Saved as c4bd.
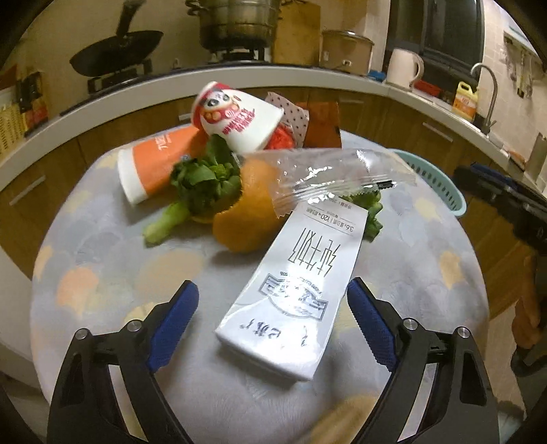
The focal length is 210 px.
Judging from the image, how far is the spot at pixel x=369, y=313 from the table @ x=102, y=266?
approx. 204 mm
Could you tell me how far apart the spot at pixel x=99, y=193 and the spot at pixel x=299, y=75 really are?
approx. 518 mm
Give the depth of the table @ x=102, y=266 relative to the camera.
approx. 139 mm
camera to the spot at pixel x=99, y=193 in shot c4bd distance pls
approx. 196 mm
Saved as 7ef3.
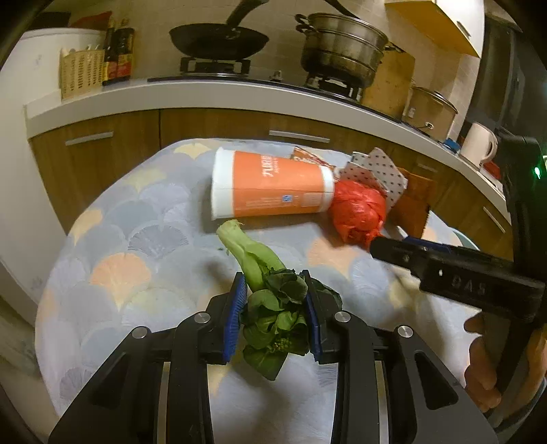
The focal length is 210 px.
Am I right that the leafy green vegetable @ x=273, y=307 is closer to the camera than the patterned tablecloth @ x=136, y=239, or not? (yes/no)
yes
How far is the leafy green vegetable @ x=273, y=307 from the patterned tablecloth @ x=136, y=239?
approx. 144 mm
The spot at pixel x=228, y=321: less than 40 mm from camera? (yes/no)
no
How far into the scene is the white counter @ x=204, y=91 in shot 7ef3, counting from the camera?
approx. 313 mm
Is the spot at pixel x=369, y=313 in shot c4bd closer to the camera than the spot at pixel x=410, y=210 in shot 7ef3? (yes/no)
yes
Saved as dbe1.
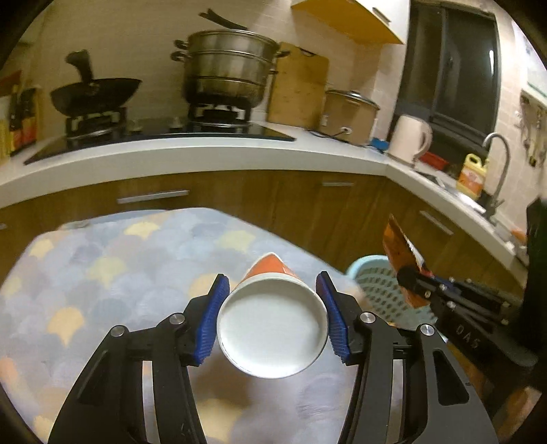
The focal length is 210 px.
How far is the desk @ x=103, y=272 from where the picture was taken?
approx. 196 mm
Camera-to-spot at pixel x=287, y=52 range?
approx. 521 mm
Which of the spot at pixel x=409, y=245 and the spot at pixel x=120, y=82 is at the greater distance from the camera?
the spot at pixel x=120, y=82
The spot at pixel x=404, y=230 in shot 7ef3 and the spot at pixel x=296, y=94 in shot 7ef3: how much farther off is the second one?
approx. 115 mm
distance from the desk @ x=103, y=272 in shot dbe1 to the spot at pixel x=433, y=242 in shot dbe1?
approx. 847 mm
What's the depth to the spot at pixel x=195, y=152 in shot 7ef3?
approx. 277 mm
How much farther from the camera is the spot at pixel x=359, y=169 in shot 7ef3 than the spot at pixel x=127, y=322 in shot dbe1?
81 mm
